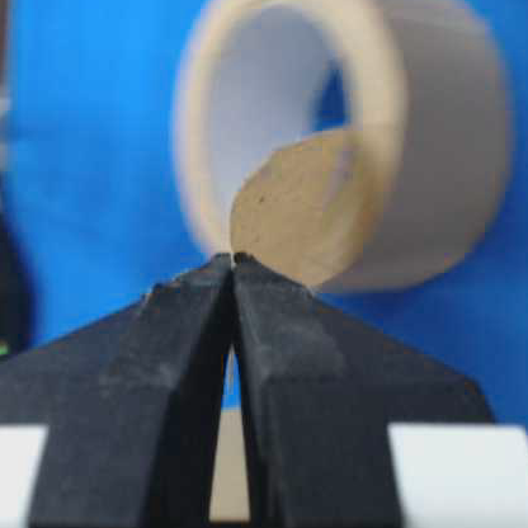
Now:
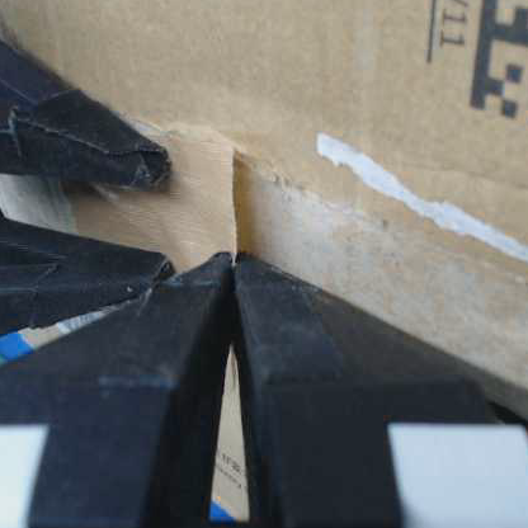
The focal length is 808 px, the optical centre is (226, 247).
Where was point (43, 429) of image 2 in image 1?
on the gripper
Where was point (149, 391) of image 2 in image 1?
on the gripper
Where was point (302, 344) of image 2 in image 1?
on the gripper
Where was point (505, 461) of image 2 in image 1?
on the gripper
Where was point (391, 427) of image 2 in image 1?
on the gripper
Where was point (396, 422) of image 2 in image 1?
on the gripper
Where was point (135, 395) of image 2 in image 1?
on the gripper
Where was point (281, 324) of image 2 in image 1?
on the gripper
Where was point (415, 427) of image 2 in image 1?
on the gripper
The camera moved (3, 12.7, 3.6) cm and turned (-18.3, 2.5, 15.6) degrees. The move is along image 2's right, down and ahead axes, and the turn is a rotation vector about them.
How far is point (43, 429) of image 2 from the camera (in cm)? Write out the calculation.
Same point in image 1: it moves with the camera, so can't triangulate
Estimated depth ~ 6.8 cm
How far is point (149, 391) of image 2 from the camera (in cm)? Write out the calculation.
Same point in image 1: it moves with the camera, so can't triangulate
Estimated depth ~ 7.2 cm
